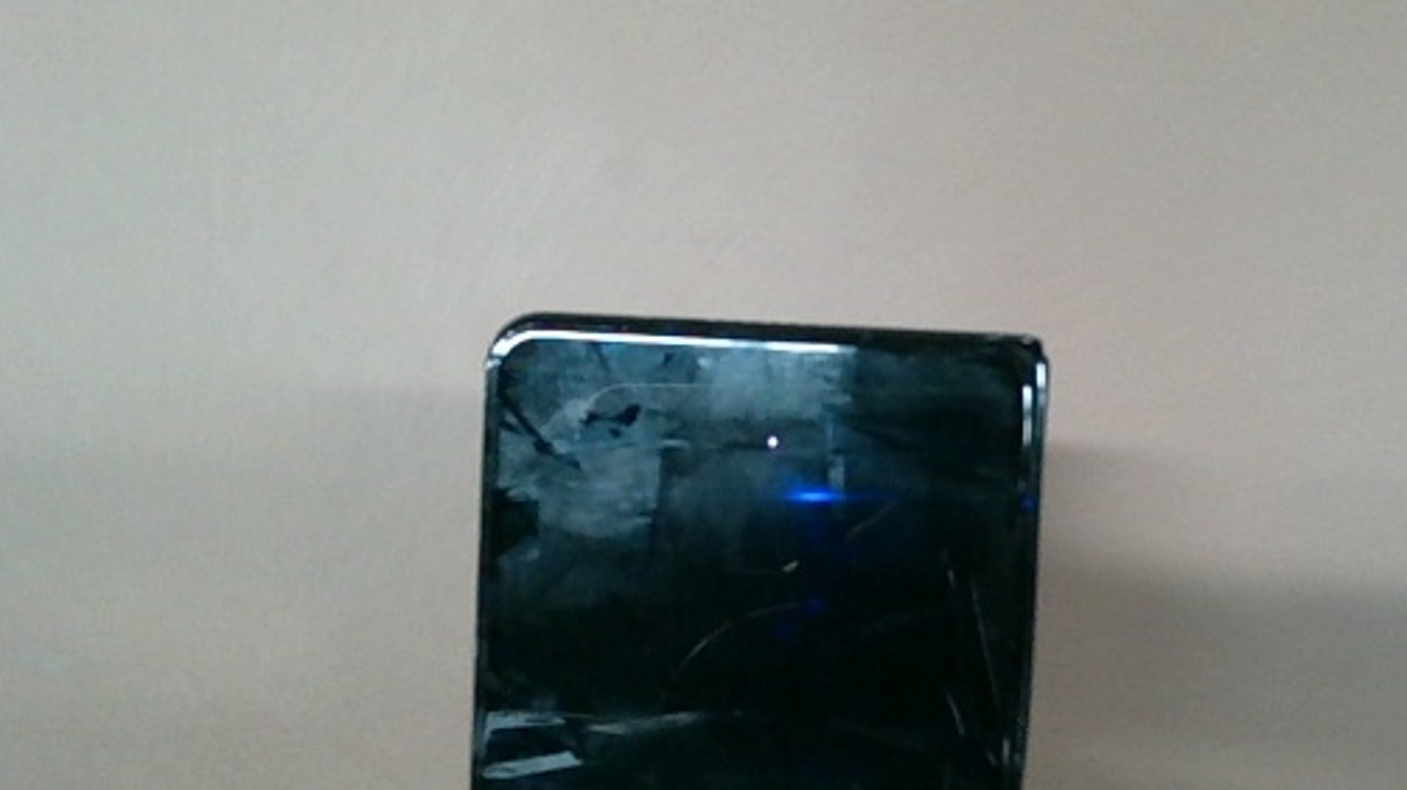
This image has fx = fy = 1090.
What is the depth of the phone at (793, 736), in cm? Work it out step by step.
Actual size ≈ 7.1 cm
Opposite edges: (474, 724), (1025, 745)
Apparent size = √((1025 − 474)² + (745 − 724)²) = 551 px
Depth = focal length × actual size ÷ apparent size = 1090 × 7.1 ÷ 551 = 14.0 cm
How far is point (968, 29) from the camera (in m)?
0.22
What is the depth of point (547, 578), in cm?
14.0
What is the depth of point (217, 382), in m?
0.23
